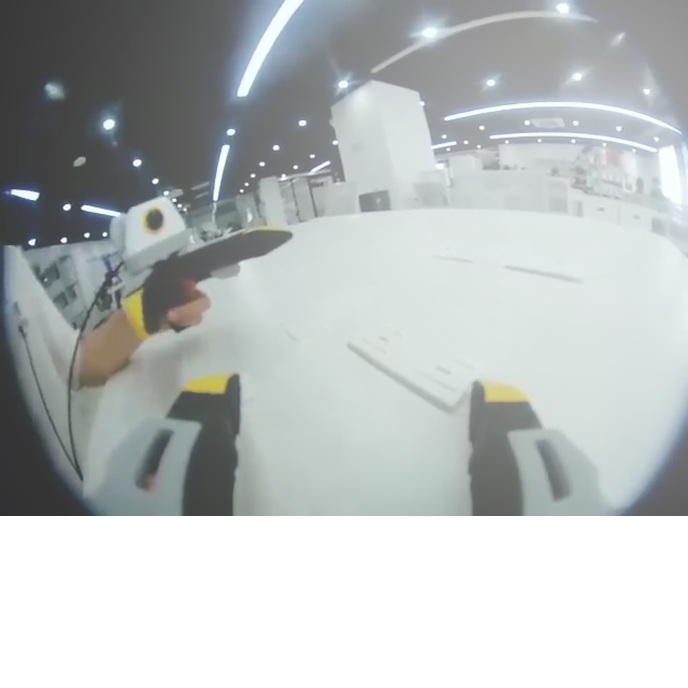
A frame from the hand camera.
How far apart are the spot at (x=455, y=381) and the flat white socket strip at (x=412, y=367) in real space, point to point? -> I'd say 1.3 inches.
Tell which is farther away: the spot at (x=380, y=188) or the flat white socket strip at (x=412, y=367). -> The spot at (x=380, y=188) sits farther back.
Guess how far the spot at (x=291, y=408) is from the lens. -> Estimated at 5.2 inches.
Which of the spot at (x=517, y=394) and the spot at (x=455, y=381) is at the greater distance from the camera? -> It's the spot at (x=455, y=381).
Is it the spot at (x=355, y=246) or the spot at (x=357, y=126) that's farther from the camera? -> My answer is the spot at (x=357, y=126).
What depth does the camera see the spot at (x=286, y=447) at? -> That's 3.9 inches.
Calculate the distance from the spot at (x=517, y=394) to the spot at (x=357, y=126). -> About 124.2 inches.
